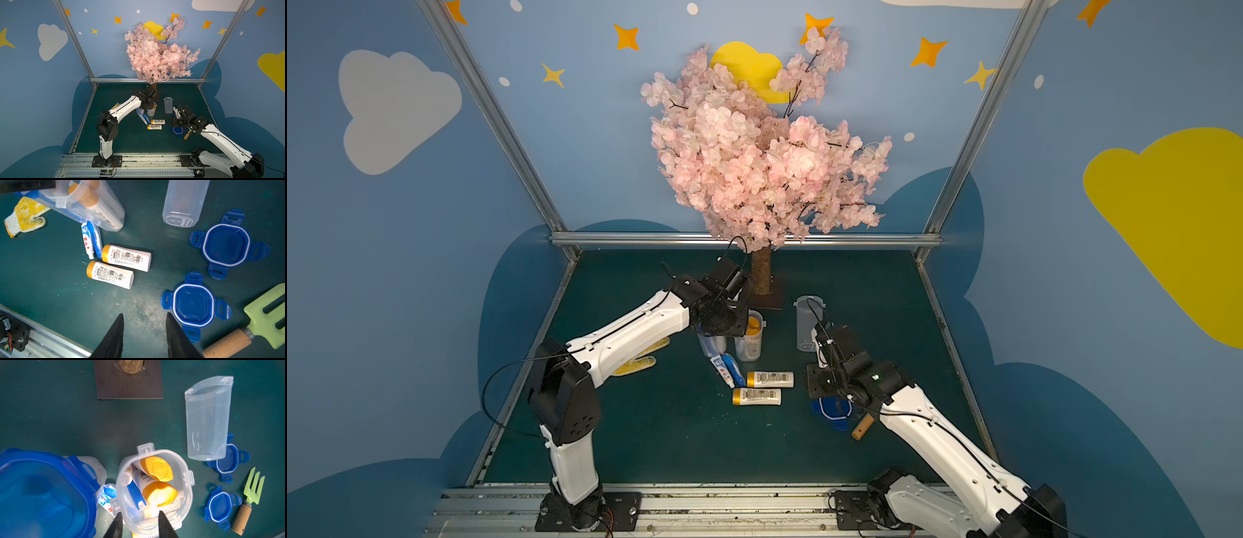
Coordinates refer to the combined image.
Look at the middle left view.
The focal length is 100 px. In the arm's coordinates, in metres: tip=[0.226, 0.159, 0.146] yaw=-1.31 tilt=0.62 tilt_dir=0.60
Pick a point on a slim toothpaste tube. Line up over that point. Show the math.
Slim toothpaste tube: at (87, 241)
Spot straight below the gripper: (156, 294)
Offset right in the image ≈ -0.178 m
Offset up in the image ≈ 0.122 m
Image right, in the arm's axes = (cos(yaw), sin(yaw)) = (cos(-1.31), sin(-1.31)) = (0.258, -0.966)
Image up, in the arm's axes = (-sin(yaw), cos(yaw)) = (0.966, 0.258)
Move = offset right · image right + offset up · image up = -0.178 · (0.258, -0.966) + 0.122 · (0.966, 0.258) = (0.072, 0.203) m
New position = tip + move = (0.226, 0.159) + (0.072, 0.203) = (0.298, 0.362) m
Distance to move = √(0.072² + 0.203²) = 0.215 m
Lined up to begin with (within 0.02 m)? 0.215 ≥ 0.02, so no
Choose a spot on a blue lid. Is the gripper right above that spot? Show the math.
Blue lid: at (193, 305)
Spot straight below the gripper: (156, 294)
Offset right in the image ≈ 0.076 m
Offset up in the image ≈ -0.015 m
Image right, in the arm's axes = (cos(yaw), sin(yaw)) = (cos(-1.31), sin(-1.31)) = (0.258, -0.966)
Image up, in the arm's axes = (-sin(yaw), cos(yaw)) = (0.966, 0.258)
Move = offset right · image right + offset up · image up = 0.076 · (0.258, -0.966) + (-0.015) · (0.966, 0.258) = (0.005, -0.077) m
New position = tip + move = (0.226, 0.159) + (0.005, -0.077) = (0.231, 0.082) m
Distance to move = √(0.005² + (-0.077)²) = 0.077 m
Lined up (within 0.02 m)? 0.077 ≥ 0.02, so no
